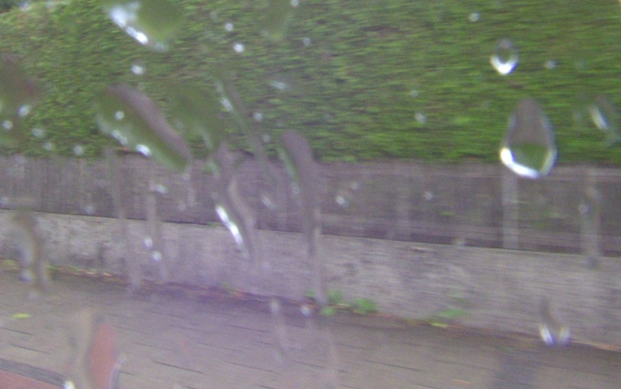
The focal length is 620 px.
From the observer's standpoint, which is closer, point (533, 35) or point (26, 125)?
point (533, 35)

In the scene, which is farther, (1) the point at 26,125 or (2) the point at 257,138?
(1) the point at 26,125

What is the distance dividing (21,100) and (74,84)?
784 mm

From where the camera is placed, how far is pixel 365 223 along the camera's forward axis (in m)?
4.53

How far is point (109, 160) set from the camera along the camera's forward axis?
5.66 metres

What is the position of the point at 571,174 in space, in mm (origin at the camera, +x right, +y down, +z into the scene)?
(1592, -124, 3871)

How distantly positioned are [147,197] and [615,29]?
383 centimetres

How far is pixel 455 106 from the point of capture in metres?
4.07

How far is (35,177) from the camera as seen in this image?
6191 millimetres

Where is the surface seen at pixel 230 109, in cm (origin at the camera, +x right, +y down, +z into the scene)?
(-64, -65, 483)

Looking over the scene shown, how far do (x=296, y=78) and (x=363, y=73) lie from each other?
0.55 meters

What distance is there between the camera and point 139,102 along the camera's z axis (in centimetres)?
530

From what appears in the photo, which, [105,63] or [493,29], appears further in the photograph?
[105,63]

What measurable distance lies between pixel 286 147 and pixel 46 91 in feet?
9.22

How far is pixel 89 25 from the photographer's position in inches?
220

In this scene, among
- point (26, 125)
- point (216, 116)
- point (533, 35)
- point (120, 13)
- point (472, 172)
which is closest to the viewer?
point (533, 35)

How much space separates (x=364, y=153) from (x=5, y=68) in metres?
4.13

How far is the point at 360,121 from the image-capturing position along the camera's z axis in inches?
173

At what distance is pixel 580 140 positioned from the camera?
3780 millimetres

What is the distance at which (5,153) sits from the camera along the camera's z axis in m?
6.34

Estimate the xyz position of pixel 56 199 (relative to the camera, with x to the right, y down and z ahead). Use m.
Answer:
(-2.64, 0.05, 6.27)

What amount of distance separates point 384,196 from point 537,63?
1.34 metres

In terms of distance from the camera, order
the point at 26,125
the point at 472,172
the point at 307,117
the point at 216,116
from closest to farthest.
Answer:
the point at 472,172 → the point at 307,117 → the point at 216,116 → the point at 26,125
